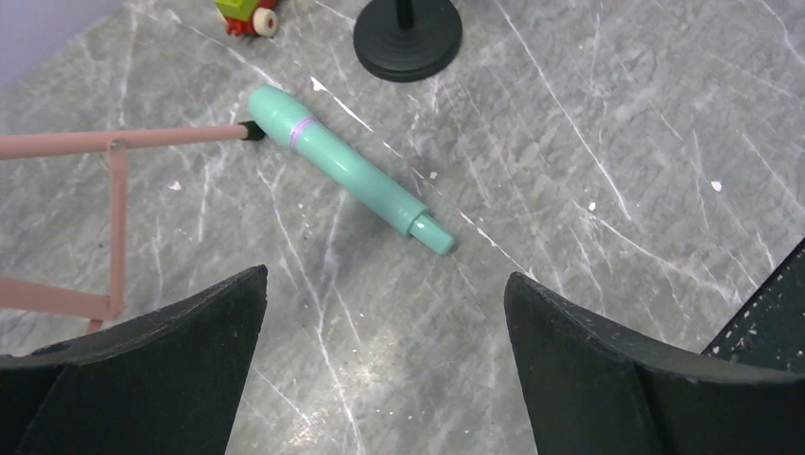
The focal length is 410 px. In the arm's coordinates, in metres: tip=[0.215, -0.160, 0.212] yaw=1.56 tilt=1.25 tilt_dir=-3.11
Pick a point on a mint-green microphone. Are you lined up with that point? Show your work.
Mint-green microphone: at (283, 118)
Spot straight below the gripper: (420, 336)
Gap right in the image ≈ -0.122 m
Gap up in the image ≈ 0.191 m
Image right, in the arm's axes = (cos(yaw), sin(yaw)) = (cos(1.56), sin(1.56)) = (0.011, 1.000)
Image up, in the arm's axes = (-sin(yaw), cos(yaw)) = (-1.000, 0.011)
Move = gap right × image right + gap up × image up = -0.122 × (0.011, 1.000) + 0.191 × (-1.000, 0.011) = (-0.192, -0.120) m
Goal = tip + move = (0.215, -0.160) + (-0.192, -0.120) = (0.023, -0.280) m
Length of the move = √((-0.192)² + (-0.120)²) = 0.226 m
Lined up (within 0.02 m)? 0.226 ≥ 0.02, so no
